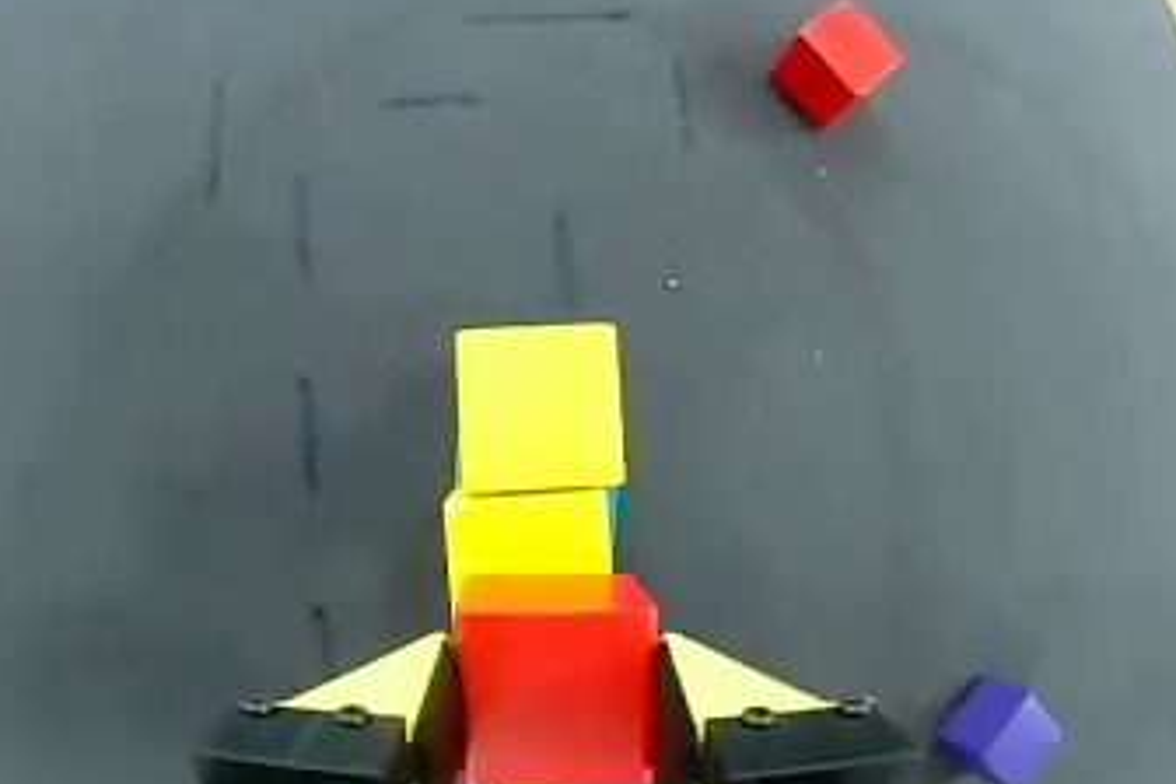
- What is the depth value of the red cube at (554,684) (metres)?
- approx. 0.104 metres
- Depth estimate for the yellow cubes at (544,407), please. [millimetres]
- approx. 136 millimetres
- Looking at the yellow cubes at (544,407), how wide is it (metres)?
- approx. 0.030 metres
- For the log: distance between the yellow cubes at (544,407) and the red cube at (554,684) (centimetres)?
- approx. 5.2 centimetres
